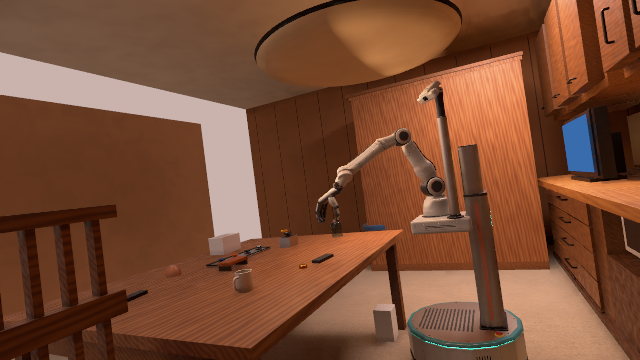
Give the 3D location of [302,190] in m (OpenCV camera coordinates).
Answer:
(-0.313, 0.188, 6.131)

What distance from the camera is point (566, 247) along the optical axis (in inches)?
126.55

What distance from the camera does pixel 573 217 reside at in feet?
9.131

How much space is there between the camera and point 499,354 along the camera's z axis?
1726 mm

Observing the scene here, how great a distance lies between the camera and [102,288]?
99.3cm

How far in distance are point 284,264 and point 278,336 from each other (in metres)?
0.901

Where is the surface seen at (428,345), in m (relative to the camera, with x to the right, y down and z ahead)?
(0.589, 0.898, 1.860)

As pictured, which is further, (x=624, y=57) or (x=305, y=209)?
(x=305, y=209)

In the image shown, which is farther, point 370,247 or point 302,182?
point 302,182

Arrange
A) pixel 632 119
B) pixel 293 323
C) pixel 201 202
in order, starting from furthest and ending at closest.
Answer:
pixel 201 202, pixel 632 119, pixel 293 323

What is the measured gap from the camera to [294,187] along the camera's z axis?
620.0 centimetres

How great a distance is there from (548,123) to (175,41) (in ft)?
15.187

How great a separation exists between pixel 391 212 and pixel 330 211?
181.8 centimetres

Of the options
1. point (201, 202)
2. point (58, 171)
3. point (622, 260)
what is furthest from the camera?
point (201, 202)

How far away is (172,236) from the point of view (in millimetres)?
6437

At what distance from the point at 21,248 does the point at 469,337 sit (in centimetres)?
192.6

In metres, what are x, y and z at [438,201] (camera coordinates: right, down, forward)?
(0.694, 0.126, 2.006)

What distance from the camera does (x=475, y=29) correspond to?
420.1 cm

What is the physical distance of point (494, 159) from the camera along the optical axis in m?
3.720

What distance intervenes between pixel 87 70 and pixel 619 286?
5.169 m

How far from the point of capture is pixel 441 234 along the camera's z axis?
157.04 inches

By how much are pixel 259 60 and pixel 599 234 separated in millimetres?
2472

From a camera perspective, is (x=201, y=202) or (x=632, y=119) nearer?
(x=632, y=119)
